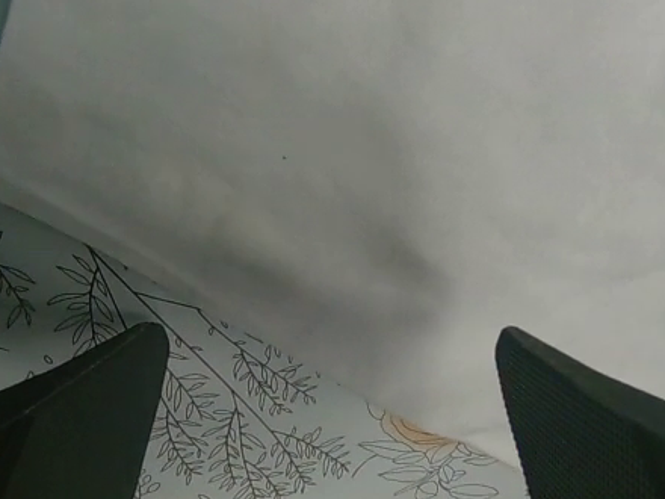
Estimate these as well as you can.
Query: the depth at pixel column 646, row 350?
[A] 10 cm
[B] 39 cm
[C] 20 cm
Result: C
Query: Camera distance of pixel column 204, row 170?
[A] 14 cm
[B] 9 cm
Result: A
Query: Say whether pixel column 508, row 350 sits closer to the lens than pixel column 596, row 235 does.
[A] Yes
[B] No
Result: A
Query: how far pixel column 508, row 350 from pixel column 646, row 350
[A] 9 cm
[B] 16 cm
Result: A
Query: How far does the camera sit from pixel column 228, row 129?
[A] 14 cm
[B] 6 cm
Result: A
